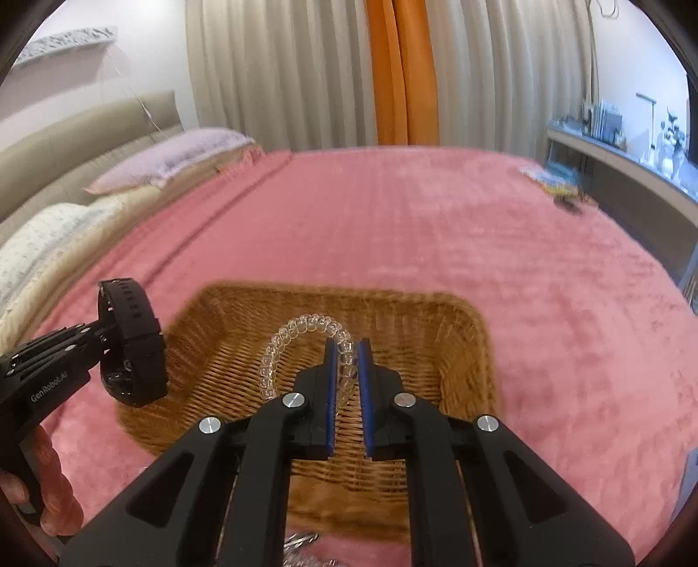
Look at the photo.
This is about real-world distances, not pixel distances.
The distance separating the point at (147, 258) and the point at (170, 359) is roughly 38.1 cm.
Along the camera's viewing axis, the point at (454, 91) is 134.0 cm out.
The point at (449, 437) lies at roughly 6.2 cm from the camera.
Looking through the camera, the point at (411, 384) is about 21.2 cm away.
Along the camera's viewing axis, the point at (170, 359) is 21.1 cm out.
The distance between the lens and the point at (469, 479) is 5.6 cm.
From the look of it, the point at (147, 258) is 45.9 cm from the camera.
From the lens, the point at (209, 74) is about 138.9 cm away.
